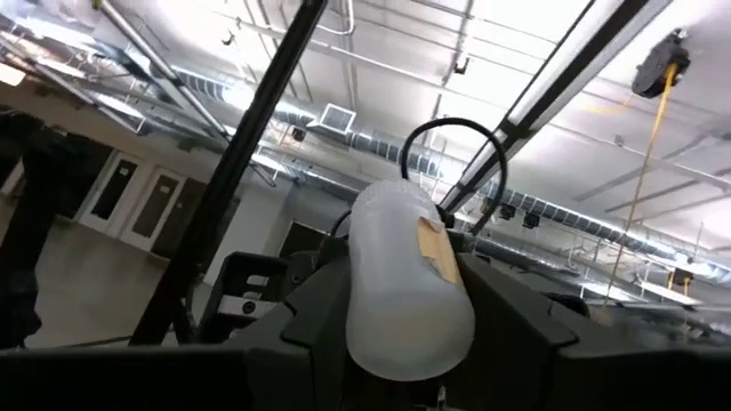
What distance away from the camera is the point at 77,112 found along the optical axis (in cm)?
413.7

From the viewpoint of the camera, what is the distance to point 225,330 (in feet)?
0.547

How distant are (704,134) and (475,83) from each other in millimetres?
1527

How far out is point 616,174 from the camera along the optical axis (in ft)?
10.084

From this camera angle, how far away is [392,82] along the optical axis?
3103 millimetres

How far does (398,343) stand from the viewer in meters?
0.079

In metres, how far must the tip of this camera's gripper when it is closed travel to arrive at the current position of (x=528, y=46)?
2.694

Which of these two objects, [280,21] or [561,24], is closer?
[561,24]

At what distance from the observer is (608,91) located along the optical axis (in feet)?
7.979

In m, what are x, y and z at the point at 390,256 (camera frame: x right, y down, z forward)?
(0.006, 0.012, 0.089)

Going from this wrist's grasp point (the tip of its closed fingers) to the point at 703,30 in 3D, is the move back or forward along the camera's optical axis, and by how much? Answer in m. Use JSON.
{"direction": "forward", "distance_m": 1.761}

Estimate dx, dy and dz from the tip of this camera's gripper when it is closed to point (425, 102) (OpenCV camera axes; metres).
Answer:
(0.487, -0.924, 3.046)

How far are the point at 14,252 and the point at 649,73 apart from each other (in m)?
2.744

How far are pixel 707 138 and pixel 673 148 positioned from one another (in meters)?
0.216

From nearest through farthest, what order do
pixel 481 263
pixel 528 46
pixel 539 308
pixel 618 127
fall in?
pixel 539 308 → pixel 481 263 → pixel 528 46 → pixel 618 127

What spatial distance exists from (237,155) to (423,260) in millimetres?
581

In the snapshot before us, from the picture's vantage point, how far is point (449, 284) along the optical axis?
8.4 cm

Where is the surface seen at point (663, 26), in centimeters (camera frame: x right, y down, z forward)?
(155.7, -95.5, 192.6)

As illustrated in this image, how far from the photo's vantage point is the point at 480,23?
7.681ft

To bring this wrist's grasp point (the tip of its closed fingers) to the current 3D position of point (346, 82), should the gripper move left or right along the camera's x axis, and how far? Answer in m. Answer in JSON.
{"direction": "left", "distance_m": 0.195}

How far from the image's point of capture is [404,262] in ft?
0.286

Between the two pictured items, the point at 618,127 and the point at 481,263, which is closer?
the point at 481,263

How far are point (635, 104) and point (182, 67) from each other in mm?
3817

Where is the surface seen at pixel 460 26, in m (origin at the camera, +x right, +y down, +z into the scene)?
(0.614, -1.188, 2.409)

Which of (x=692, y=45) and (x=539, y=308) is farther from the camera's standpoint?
(x=692, y=45)

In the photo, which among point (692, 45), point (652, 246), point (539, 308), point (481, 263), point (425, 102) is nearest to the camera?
point (539, 308)

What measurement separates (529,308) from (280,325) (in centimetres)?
4.7
